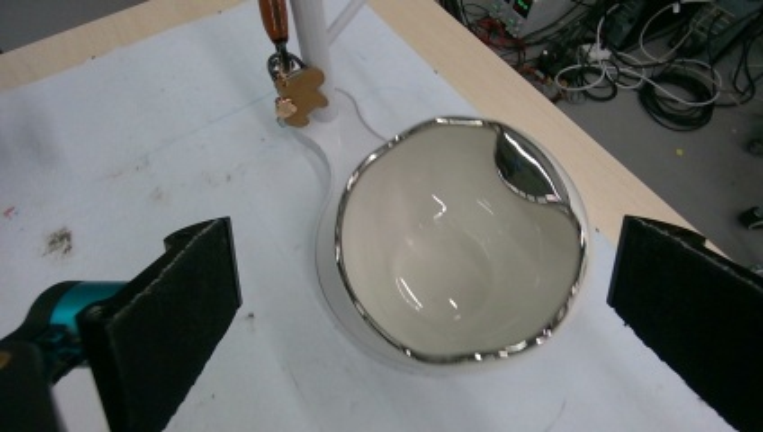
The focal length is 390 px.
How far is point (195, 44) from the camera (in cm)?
38.0
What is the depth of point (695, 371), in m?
0.072
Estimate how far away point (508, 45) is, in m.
1.290
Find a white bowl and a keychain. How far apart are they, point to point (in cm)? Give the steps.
White bowl: at (461, 220), depth ≈ 26.7 cm
Keychain: at (297, 78), depth ≈ 26.2 cm
Difference in the image plane ≈ 14.6 cm
Depth difference = 26.7 - 26.2 = 0.5 cm
Distance = √(difference in the image plane² + depth difference²) = √(14.6² + 0.5²) = 14.6 cm
